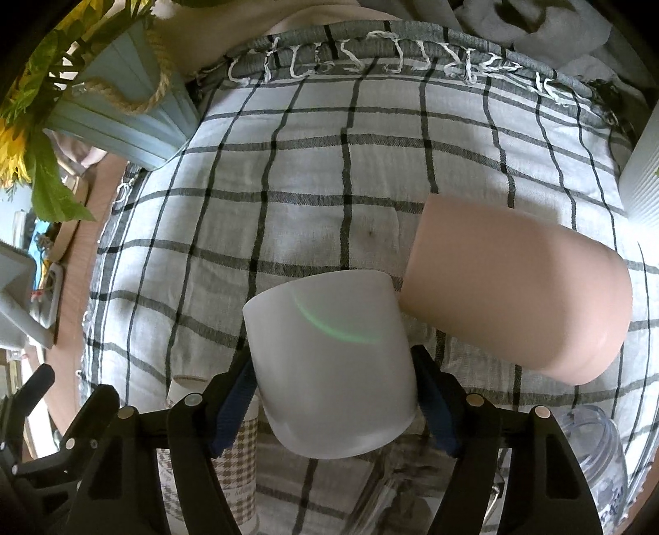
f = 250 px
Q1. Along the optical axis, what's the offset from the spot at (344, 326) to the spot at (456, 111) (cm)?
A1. Roughly 8.0 centimeters.

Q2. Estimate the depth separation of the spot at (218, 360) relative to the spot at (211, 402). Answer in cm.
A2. Roughly 7.9 centimeters.

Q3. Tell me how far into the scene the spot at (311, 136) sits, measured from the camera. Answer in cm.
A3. Roughly 17.8 centimeters.

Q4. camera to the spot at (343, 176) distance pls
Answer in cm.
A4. Roughly 16.3 centimeters.

